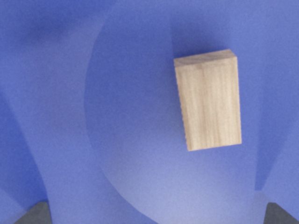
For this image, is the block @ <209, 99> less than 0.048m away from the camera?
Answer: No
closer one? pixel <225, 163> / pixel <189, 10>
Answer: Pixel <189, 10>
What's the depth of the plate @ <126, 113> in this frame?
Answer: 0.105m
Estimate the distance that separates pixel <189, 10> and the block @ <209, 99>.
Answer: 0.028m
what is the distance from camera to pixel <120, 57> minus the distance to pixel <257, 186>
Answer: -0.023m
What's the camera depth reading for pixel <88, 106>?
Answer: 0.104m
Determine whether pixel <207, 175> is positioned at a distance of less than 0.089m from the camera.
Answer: No
